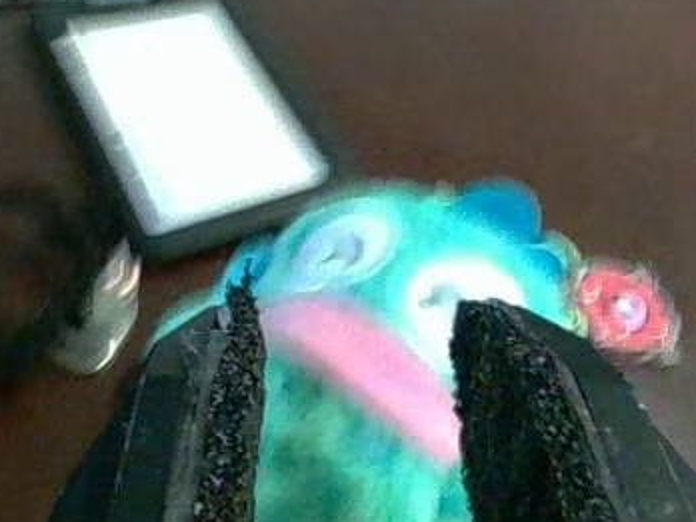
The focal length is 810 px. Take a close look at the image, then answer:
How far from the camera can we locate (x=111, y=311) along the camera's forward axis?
0.168m

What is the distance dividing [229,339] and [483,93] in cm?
17.6

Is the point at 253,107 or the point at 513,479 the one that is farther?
the point at 253,107

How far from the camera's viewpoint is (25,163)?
19.4 cm

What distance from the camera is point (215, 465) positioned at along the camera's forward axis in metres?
0.078

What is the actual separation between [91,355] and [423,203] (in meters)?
0.076

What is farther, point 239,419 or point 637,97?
point 637,97

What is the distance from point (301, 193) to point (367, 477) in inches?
3.57

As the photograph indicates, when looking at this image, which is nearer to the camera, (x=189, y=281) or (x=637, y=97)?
(x=189, y=281)

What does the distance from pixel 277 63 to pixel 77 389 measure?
0.115 metres

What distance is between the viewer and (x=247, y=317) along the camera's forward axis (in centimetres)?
10.2

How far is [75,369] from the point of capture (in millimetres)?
164

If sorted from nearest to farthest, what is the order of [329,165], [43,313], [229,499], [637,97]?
[229,499] < [43,313] < [329,165] < [637,97]

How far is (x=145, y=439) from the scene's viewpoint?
0.256 ft

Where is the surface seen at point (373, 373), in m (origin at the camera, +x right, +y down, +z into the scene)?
(0.004, 0.018, 0.135)

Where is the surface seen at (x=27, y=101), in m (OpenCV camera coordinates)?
(-0.086, -0.043, 0.208)

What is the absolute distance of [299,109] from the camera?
0.223 metres

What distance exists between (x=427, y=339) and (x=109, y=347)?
6.8 cm

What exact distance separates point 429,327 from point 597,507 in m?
0.071

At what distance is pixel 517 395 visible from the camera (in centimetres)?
9.1

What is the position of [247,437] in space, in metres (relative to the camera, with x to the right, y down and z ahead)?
(-0.011, 0.019, 0.086)

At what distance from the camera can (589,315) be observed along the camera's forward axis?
211 mm

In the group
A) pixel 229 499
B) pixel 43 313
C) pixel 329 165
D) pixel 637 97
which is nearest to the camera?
pixel 229 499
